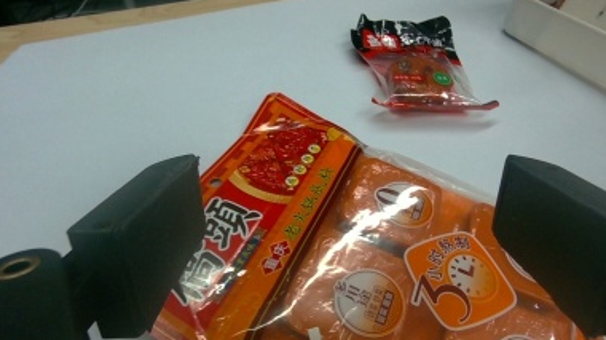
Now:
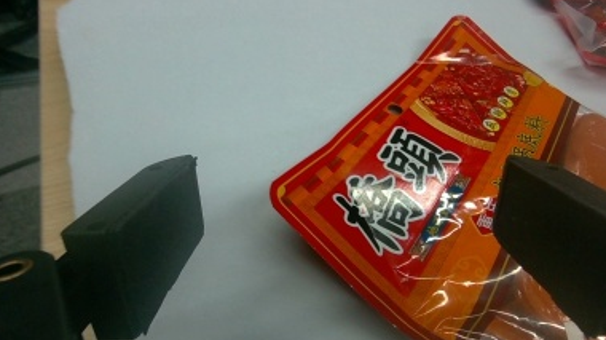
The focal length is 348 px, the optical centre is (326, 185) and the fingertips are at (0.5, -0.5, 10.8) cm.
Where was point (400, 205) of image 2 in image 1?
[207, 263]
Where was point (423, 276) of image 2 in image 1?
[215, 315]
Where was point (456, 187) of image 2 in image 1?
[254, 239]
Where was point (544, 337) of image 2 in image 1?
out of view
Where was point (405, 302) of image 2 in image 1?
[199, 337]
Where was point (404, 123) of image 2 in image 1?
[221, 193]
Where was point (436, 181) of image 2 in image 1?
[238, 237]
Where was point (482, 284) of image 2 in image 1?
[255, 314]
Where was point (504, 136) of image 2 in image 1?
[300, 189]
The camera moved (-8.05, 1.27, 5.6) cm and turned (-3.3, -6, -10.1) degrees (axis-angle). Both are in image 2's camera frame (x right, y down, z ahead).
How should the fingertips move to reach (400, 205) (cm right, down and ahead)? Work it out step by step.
Match in image 1: (207, 263)
Lens distortion: small
With the camera's turn undone = (207, 263) rotated by (3.3, 6, 10.1) degrees = (238, 222)
Disparity in x = 238 − 400 = -162 px
Pixels from centre = 238 − 326 = -88 px
Depth = (focal length × move right − pixels from centre × move ahead) / disparity = (348 × (-8.05) − (-88) × 5.6) / (-162) = (-2801.4 − (-492.8)) / (-162) = -2308.6 / (-162) = 14.3 cm
Right of the camera = (x − centre x) × depth / focal length = (400 − 326) × 14.3 / 348 = 3.0 cm
Down from the camera = (y − centre y) × depth / focal length = (205 − 185) × 14.3 / 348 = 0.8 cm
From the fingertips = (right, down, depth) − fingertips = (3.0, 0.8, 14.3) − (0.5, -0.5, 10.8) = (2.5, 1.3, 3.5) cm
Would the fingertips close on that exact spot? no
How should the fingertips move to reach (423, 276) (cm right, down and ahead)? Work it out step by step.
Match in image 1: (215, 315)
Lens distortion: small
With the camera's turn undone = (215, 315) rotated by (3.3, 6, 10.1) degrees = (237, 272)
Disparity in x = 237 − 423 = -186 px
Pixels from centre = 237 − 326 = -89 px
Depth = (focal length × move right − pixels from centre × move ahead) / disparity = (348 × (-8.05) − (-89) × 5.6) / (-186) = (-2801.4 − (-498.4)) / (-186) = -2303 / (-186) = 12.4 cm
Right of the camera = (x − centre x) × depth / focal length = (423 − 326) × 12.4 / 348 = 3.5 cm
Down from the camera = (y − centre y) × depth / focal length = (276 − 185) × 12.4 / 348 = 3.2 cm
From the fingertips = (right, down, depth) − fingertips = (3.5, 3.2, 12.4) − (0.5, -0.5, 10.8) = (3.0, 3.7, 1.6) cm
Would the fingertips close on that exact spot? no
